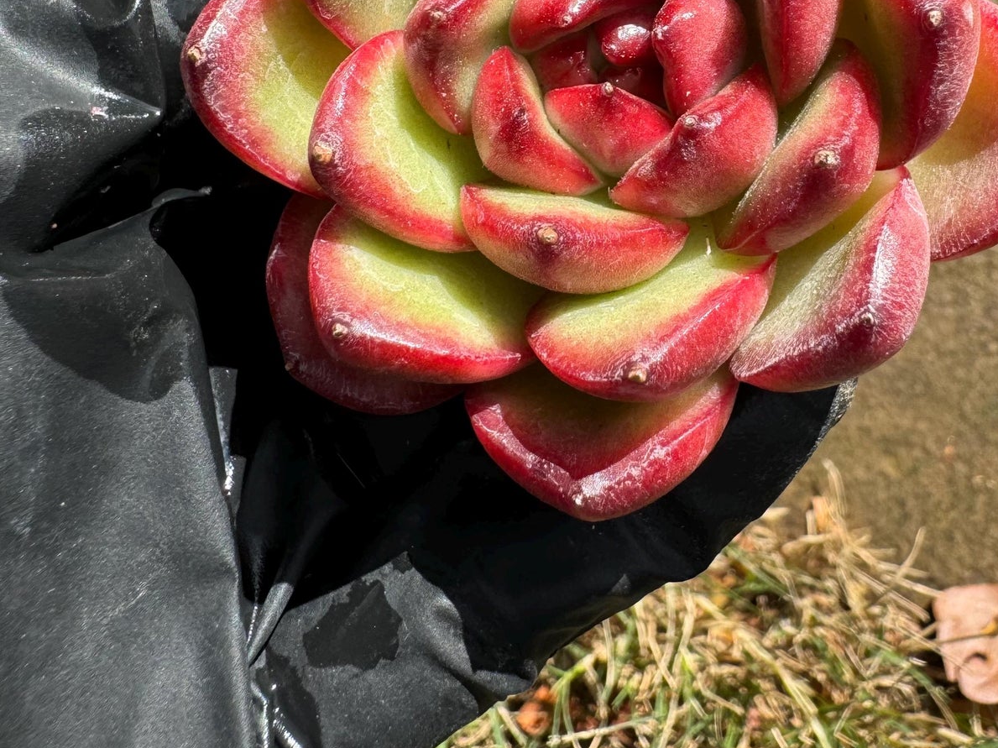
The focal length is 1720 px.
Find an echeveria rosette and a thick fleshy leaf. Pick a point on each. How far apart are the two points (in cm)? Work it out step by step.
Echeveria rosette: pixel (620, 79), depth: about 15.6 cm
Thick fleshy leaf: pixel (596, 441), depth: about 15.2 cm
Gap across the image: about 3.2 cm
Depth gap = 15.6 - 15.2 = 0.4 cm
Total distance = sqrt(gap across the image^2 + depth gap^2) = sqrt(3.2^2 + 0.4^2) = 3.2 cm
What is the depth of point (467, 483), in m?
0.18
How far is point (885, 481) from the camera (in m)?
0.27
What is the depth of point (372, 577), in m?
0.17
